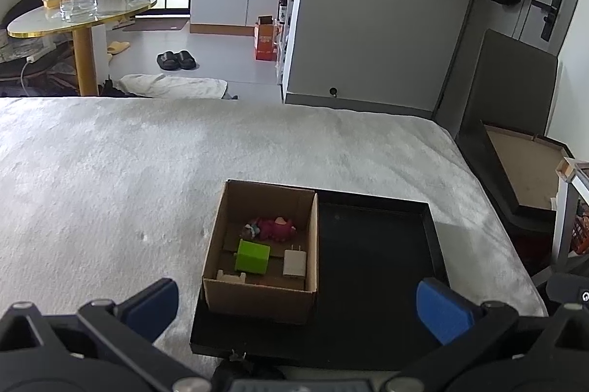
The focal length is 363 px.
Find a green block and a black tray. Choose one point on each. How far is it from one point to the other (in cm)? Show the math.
Green block: at (253, 256), depth ≈ 55.6 cm
Black tray: at (377, 260), depth ≈ 65.1 cm
Offset across the image ≈ 21.9 cm
Depth offset = 65.1 − 55.6 = 9.5 cm
Distance = √(offset across the image² + depth offset²) = √(21.9² + 9.5²) = 23.9 cm
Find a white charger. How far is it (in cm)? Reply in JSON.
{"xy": [295, 262], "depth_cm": 59.1}
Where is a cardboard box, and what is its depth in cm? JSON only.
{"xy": [261, 299], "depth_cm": 48.2}
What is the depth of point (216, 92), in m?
2.056
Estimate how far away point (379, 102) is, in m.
2.132
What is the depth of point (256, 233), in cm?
62.3
